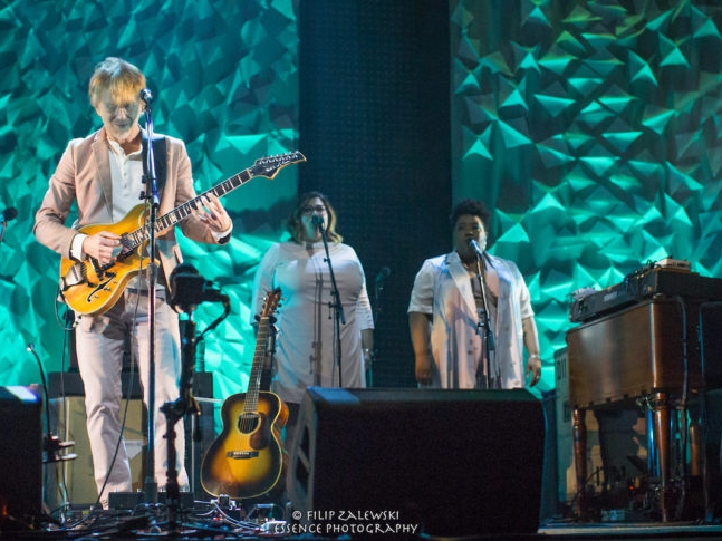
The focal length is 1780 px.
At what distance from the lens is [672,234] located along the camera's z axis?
44.1 ft

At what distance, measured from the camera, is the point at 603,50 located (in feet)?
45.2

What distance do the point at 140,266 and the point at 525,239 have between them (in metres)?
5.70

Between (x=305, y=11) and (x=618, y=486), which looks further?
(x=305, y=11)

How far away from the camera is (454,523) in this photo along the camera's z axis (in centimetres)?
558

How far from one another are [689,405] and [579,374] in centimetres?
101

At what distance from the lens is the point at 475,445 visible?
5675mm

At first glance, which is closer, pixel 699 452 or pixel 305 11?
pixel 699 452

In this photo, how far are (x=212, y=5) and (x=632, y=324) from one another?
5604 millimetres

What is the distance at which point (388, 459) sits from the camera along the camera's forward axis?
5571 millimetres

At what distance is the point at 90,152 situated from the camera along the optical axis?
344 inches

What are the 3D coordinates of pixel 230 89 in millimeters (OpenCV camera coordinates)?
(-956, -1324, 13039)

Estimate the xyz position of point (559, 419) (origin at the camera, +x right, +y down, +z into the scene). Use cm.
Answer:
(128, 96, 1148)

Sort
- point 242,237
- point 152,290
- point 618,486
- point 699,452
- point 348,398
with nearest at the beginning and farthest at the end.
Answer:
point 348,398 < point 152,290 < point 699,452 < point 618,486 < point 242,237

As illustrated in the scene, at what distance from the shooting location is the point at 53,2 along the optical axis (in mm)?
13013

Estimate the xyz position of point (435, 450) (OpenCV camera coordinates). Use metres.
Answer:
(0.24, 0.57, 5.64)

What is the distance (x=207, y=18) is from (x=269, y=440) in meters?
4.50

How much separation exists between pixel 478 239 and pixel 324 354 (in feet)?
3.71

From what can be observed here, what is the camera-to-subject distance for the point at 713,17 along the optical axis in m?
13.8

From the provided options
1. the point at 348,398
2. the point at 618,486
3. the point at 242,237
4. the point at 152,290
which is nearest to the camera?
the point at 348,398

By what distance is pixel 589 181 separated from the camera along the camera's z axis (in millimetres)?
13554

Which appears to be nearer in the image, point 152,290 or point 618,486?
point 152,290

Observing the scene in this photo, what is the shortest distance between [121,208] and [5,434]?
296cm
